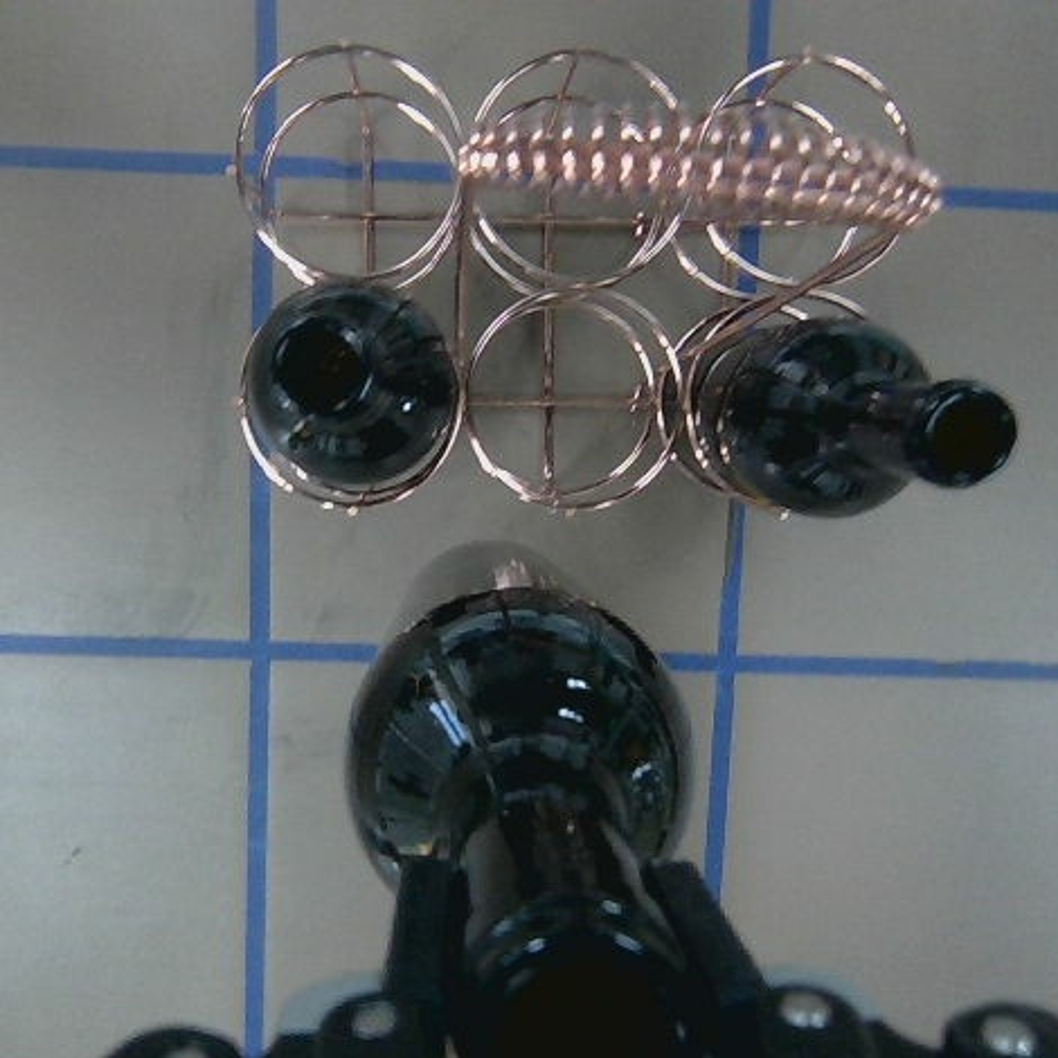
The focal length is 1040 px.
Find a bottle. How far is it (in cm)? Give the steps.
Location: (820, 415)
Edge pixels: (833, 321), (872, 508)
Size in the image = sqrt((872 - 833)^2 + (508 - 321)^2) = 191 px
Physical size: about 6.4 cm
Distance = focal length * physical size / size in the image = 1040 * 6.4 / 191 = 34.8 cm
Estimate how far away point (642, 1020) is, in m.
0.122
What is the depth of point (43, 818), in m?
0.536
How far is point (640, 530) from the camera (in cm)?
52.9
